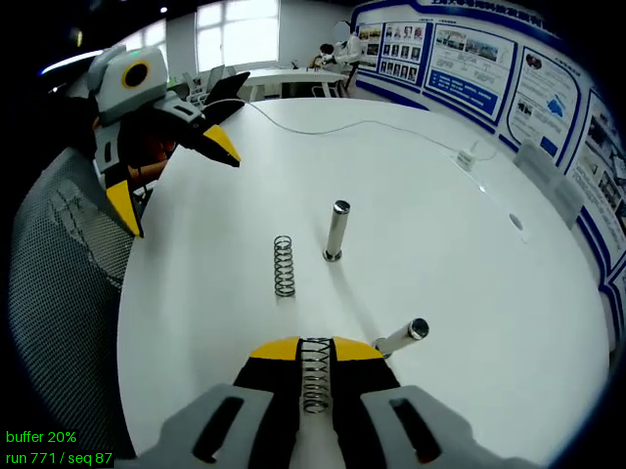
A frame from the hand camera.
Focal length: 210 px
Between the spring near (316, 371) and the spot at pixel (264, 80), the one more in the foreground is the spring near (316, 371).
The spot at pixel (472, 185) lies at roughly 306 mm from the camera.
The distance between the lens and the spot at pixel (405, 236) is 205 mm.
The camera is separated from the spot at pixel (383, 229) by 210 mm.
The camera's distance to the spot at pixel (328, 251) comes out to 179 mm.
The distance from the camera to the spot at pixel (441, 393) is 106 mm.
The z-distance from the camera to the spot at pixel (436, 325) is 144 mm.
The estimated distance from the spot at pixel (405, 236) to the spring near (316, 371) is 158 mm.
